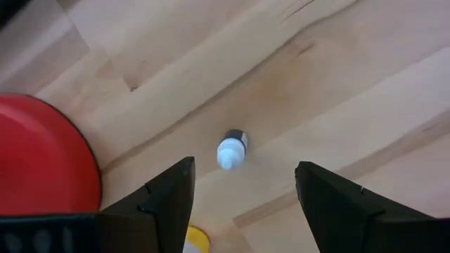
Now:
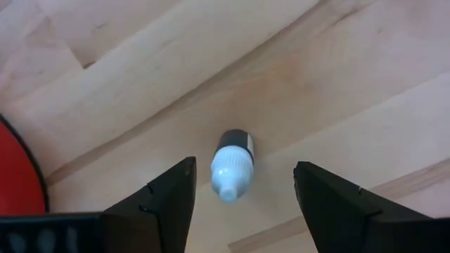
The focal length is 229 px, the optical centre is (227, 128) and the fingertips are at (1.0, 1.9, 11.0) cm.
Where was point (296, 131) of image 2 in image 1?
[279, 128]
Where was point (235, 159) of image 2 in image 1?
[232, 145]
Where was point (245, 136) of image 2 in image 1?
[241, 133]
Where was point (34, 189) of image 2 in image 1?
[93, 178]
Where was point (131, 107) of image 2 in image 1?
[162, 116]
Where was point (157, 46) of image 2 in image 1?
[181, 74]
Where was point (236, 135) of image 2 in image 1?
[234, 132]
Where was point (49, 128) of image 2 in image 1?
[106, 132]
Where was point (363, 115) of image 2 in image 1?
[326, 115]
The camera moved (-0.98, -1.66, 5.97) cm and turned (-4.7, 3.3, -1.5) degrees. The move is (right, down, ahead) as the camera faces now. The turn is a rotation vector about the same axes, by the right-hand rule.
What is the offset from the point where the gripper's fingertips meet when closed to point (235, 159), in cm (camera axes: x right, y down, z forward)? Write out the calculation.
Same point in image 1: (232, 145)
Lens distortion: small
Corrected for the turn = (232, 145) rotated by (4.7, -3.3, 1.5) degrees = (219, 126)
Shift in y = 126 - 159 = -33 px
Pixels from centre = 126 - 128 = -2 px
Depth = (focal length * move down - pixels from centre * move ahead) / shift = (229 * (-1.66) - (-2) * 5.97) / (-33) = (-380.14 - (-11.94)) / (-33) = -368.2 / (-33) = 11.2 cm
Right of the camera = (x - centre x) * depth / focal length = (235 - 227) * 11.2 / 229 = 0.4 cm
Down from the camera = (y - centre y) * depth / focal length = (159 - 128) * 11.2 / 229 = 1.5 cm
Offset = (right, down, depth) - fingertips = (0.4, 1.5, 11.2) - (1.0, 1.9, 11.0) = (-0.6, -0.4, 0.2) cm
Between the fingers? yes
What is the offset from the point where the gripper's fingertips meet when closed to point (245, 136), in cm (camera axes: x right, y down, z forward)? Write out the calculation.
Same point in image 1: (241, 133)
Lens distortion: small
Corrected for the turn = (241, 133) rotated by (4.7, -3.3, 1.5) degrees = (228, 114)
Shift in y = 114 - 136 = -22 px
Pixels from centre = 114 - 128 = -14 px
Depth = (focal length * move down - pixels from centre * move ahead) / shift = (229 * (-1.66) - (-14) * 5.97) / (-22) = (-380.14 - (-83.58)) / (-22) = -296.56 / (-22) = 13.5 cm
Right of the camera = (x - centre x) * depth / focal length = (245 - 227) * 13.5 / 229 = 1.1 cm
Down from the camera = (y - centre y) * depth / focal length = (136 - 128) * 13.5 / 229 = 0.5 cm
Offset = (right, down, depth) - fingertips = (1.1, 0.5, 13.5) - (1.0, 1.9, 11.0) = (0.1, -1.4, 2.5) cm
Between the fingers? no
